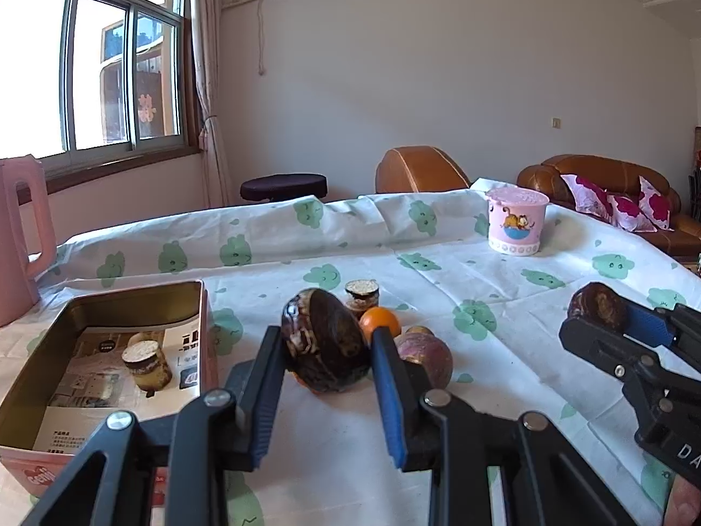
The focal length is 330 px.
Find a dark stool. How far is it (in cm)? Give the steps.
Pixel: (287, 186)
Endpoints: (240, 190), (326, 184)
Size in pixels = sqrt((326 - 240)^2 + (190 - 184)^2) = 86 px
Real size: about 57.1 cm
Distance from the camera = focal length * real size / size in pixels = 330 * 57.1 / 86 = 219.1 cm
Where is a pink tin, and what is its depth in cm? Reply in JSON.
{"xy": [515, 210], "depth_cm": 40.5}
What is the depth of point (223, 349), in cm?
26.6
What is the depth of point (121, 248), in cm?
41.2
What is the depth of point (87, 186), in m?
1.17
